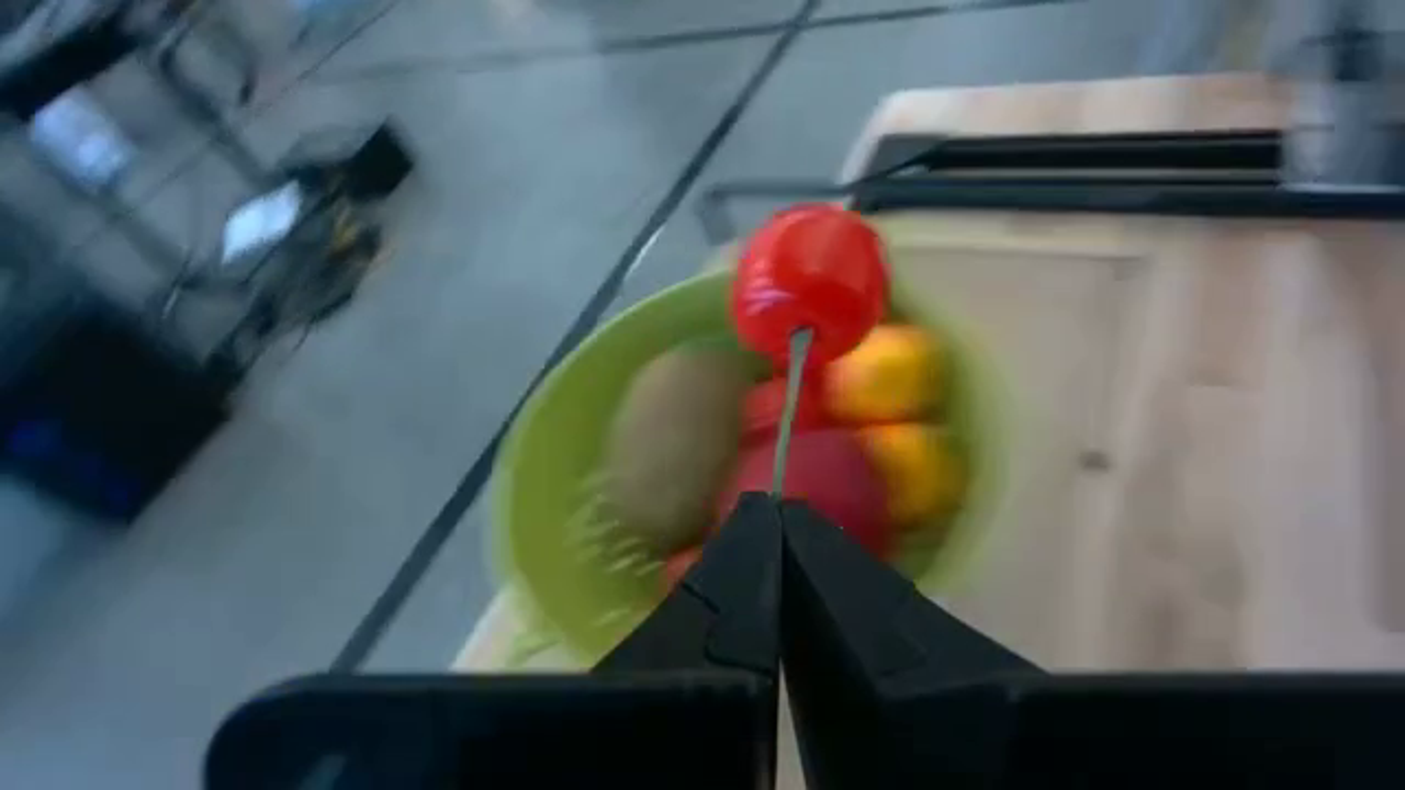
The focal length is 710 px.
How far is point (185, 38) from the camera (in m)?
2.738
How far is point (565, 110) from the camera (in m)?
3.082
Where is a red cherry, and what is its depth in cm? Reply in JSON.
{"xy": [813, 271], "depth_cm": 10.9}
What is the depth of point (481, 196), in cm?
279.1
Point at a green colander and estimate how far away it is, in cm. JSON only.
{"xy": [582, 573], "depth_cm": 26.1}
